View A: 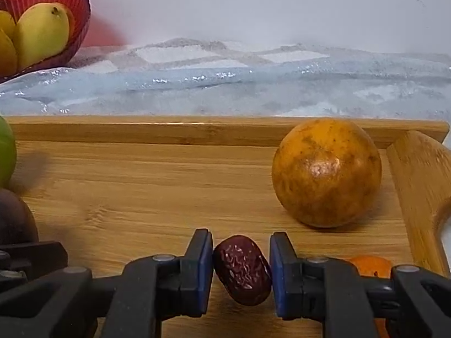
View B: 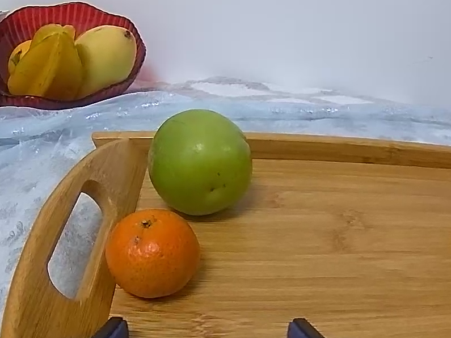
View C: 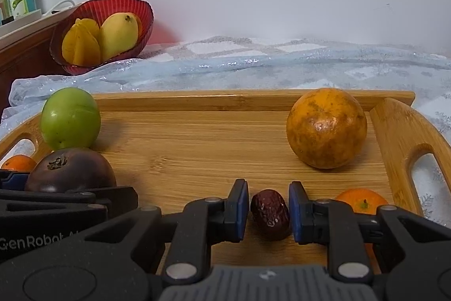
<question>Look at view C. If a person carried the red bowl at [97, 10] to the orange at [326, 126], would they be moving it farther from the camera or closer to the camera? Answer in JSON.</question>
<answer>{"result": "closer"}</answer>
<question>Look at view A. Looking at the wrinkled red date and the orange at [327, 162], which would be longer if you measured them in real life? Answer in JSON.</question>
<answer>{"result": "orange"}</answer>
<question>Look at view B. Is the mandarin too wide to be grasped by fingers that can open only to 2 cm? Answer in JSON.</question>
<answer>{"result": true}</answer>
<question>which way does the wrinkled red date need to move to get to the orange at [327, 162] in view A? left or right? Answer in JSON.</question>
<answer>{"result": "right"}</answer>
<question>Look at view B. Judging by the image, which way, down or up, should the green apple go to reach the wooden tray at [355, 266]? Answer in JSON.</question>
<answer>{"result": "down"}</answer>
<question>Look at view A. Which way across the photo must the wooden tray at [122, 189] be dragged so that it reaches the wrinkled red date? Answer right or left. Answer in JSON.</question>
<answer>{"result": "right"}</answer>
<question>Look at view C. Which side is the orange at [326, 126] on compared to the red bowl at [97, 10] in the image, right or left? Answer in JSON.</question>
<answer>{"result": "right"}</answer>
